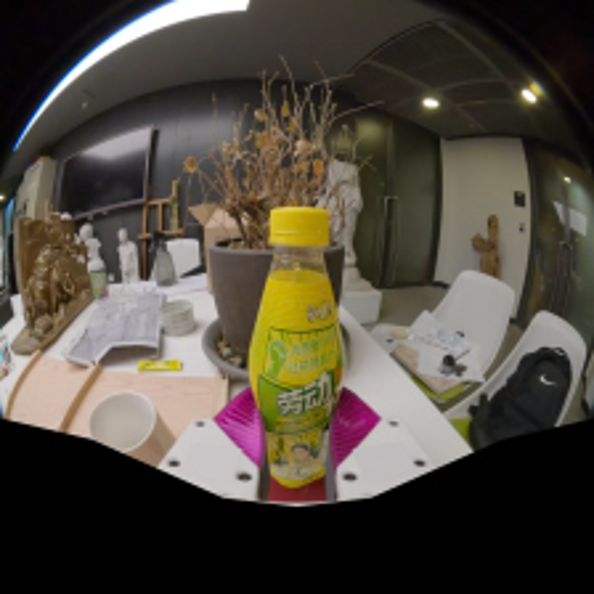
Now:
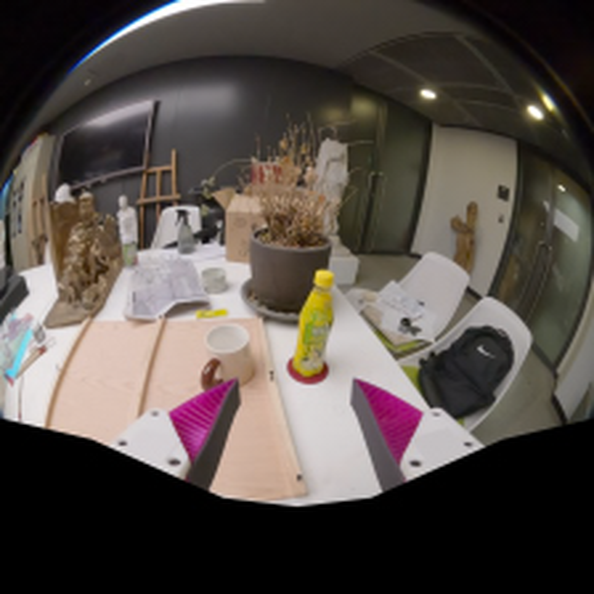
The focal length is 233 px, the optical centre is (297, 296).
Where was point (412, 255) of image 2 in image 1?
[435, 284]
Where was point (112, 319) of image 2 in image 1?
[57, 357]
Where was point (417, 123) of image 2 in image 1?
[425, 140]
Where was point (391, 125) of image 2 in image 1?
[399, 145]
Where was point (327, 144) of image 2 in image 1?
[335, 165]
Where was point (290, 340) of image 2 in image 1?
hidden
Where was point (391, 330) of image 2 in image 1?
[431, 374]
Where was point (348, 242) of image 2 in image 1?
[368, 275]
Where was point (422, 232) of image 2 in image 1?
[444, 257]
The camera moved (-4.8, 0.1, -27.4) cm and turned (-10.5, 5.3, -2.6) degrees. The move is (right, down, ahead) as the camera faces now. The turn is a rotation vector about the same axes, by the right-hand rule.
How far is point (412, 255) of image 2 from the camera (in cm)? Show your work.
In image 1: (435, 284)
Lens distortion: too large to triangulate
Depth ≈ 391.3 cm
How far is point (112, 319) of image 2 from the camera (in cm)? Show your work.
In image 1: (57, 357)
Lens distortion: too large to triangulate
Depth ≈ 52.2 cm
